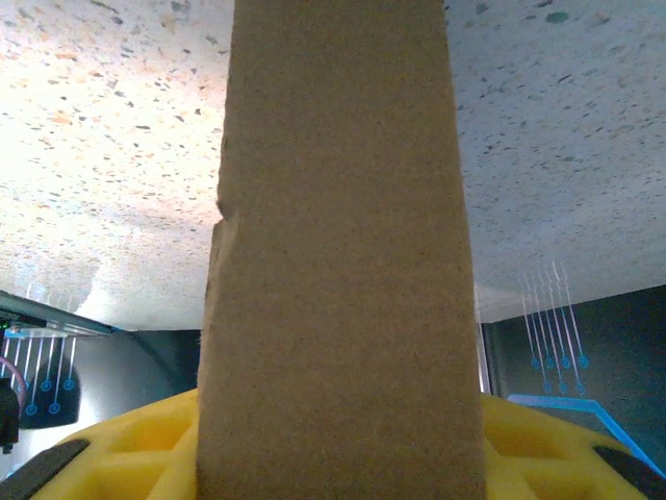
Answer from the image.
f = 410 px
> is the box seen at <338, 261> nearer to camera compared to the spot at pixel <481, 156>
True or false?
true
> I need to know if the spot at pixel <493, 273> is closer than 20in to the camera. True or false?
true
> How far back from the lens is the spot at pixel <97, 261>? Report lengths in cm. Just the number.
28.6
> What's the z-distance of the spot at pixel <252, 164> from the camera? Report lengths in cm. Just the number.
6.1
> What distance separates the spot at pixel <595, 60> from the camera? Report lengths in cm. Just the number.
11.3
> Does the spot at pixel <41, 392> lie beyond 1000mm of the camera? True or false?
false
